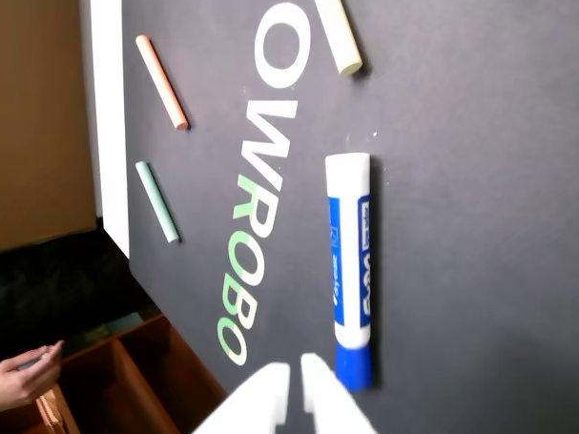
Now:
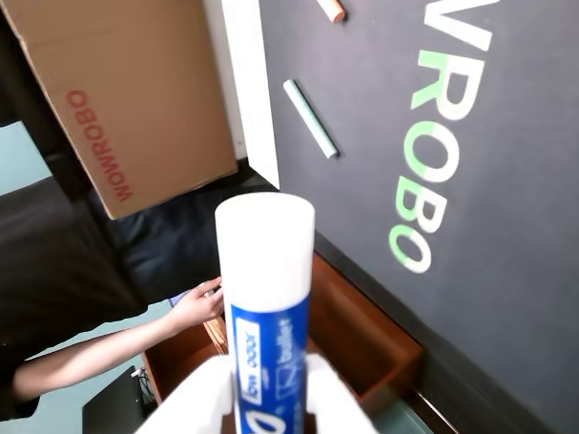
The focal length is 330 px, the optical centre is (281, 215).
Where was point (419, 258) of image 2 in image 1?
[238, 352]
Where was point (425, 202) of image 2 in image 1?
[243, 301]
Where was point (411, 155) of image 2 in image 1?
[233, 256]
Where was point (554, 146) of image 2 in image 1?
[320, 276]
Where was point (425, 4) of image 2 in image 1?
[242, 140]
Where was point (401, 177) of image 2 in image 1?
[226, 274]
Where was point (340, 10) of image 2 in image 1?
[183, 121]
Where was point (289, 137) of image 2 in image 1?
[141, 212]
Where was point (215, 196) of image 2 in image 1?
[68, 250]
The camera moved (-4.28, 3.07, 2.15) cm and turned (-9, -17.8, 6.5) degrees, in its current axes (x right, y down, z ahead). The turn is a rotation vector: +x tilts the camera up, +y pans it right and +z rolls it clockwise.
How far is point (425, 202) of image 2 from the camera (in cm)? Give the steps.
In image 1: (243, 301)
Lens distortion: small
With the camera's turn undone = (243, 301) rotated by (9, 17.8, -6.5) degrees = (353, 246)
Parallax in x = 353 - 425 = -72 px
Pixels from centre = 353 - 281 = 72 px
Depth = (focal length · move right - pixels from centre · move ahead) / parallax = (330 · (-4.28) - 72 · 2.15) / (-72) = (-1412.4 - 154.8) / (-72) = -1567.2 / (-72) = 21.8 cm
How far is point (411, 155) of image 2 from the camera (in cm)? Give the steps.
In image 1: (233, 256)
Lens distortion: small
With the camera's turn undone = (233, 256) rotated by (9, 17.8, -6.5) degrees = (338, 203)
Parallax in x = 338 - 411 = -73 px
Pixels from centre = 338 - 281 = 57 px
Depth = (focal length · move right - pixels from centre · move ahead) / parallax = (330 · (-4.28) - 57 · 2.15) / (-73) = (-1412.4 - 122.55) / (-73) = -1534.95 / (-73) = 21.0 cm
